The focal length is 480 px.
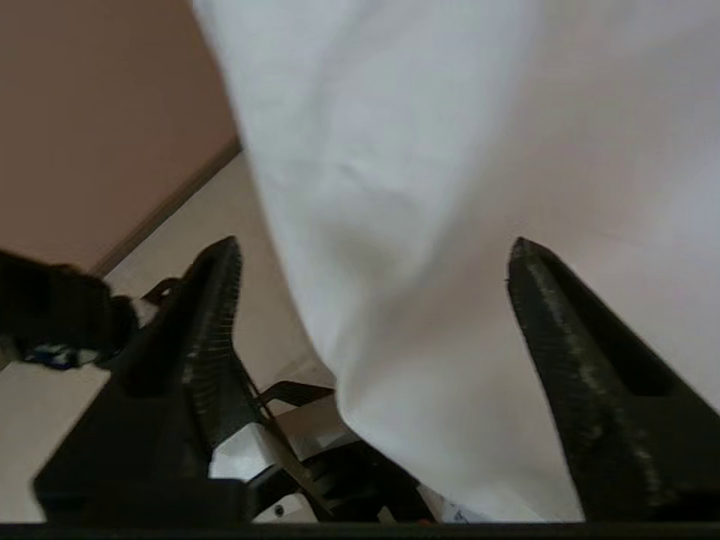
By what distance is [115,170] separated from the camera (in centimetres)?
105.4

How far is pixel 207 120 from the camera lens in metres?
1.095

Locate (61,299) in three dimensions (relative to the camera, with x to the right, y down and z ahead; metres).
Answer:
(-0.274, 0.027, 0.429)

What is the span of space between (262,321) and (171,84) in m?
0.544

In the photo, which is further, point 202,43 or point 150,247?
point 150,247

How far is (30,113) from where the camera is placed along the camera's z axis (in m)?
0.873

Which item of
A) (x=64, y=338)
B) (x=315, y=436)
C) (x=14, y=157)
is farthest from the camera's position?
(x=14, y=157)

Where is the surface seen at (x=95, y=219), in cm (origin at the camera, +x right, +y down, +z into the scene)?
(-62.6, -12.0, 111.6)

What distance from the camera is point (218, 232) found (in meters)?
1.232

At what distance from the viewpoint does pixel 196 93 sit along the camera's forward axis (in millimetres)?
1035

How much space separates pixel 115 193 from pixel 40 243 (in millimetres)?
205

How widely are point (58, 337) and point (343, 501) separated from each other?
428 mm

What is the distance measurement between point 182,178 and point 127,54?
33.1 cm

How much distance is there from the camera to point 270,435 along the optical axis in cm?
51.6

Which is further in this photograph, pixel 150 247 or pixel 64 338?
pixel 150 247

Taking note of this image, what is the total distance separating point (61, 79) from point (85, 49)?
0.242 feet

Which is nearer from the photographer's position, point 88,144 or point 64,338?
point 64,338

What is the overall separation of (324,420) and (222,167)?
0.760m

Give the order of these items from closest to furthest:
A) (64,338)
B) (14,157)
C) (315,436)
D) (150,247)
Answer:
(64,338) → (315,436) → (14,157) → (150,247)

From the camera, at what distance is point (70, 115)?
0.915 m

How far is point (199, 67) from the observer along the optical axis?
0.995m

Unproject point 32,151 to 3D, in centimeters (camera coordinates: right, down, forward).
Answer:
(-64.7, -23.3, 92.3)

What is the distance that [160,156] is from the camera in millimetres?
1093
